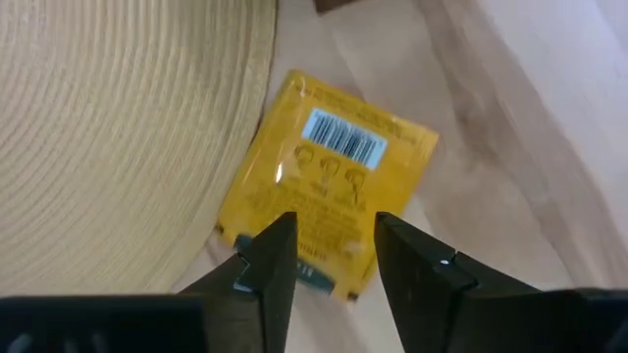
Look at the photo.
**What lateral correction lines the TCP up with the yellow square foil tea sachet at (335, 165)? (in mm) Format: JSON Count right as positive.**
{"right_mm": -2}

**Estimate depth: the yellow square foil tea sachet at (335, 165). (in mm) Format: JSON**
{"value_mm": 123}

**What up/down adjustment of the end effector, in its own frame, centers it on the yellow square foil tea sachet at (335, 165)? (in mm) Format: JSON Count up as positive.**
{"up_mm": 16}

